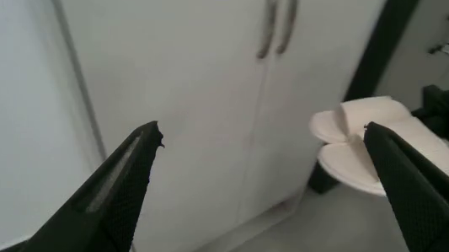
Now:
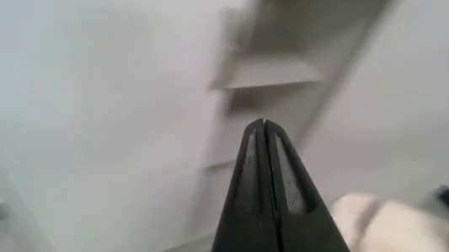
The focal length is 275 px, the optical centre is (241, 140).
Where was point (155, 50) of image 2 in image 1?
out of view
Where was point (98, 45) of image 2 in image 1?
out of view
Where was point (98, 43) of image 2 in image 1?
out of view
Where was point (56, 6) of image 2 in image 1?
out of view
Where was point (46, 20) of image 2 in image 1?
out of view
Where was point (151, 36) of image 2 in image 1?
out of view
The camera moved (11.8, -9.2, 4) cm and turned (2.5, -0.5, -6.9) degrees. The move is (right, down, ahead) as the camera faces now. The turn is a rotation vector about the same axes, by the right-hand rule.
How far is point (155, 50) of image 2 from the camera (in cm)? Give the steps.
In image 1: out of view, so can't triangulate
Depth by eye ≈ 29.4 cm
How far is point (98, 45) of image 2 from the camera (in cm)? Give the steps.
In image 1: out of view, so can't triangulate
Depth by eye ≈ 25.8 cm
